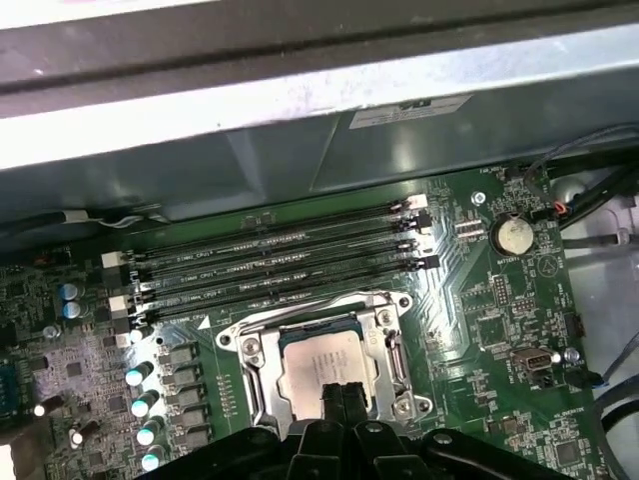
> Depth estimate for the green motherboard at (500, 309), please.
Around 21.6cm.
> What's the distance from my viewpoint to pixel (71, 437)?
Around 18.5cm.
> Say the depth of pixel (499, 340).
Around 21.5cm.
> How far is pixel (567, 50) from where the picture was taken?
Around 6.1cm.
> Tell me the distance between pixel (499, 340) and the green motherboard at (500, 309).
Around 1.7cm.
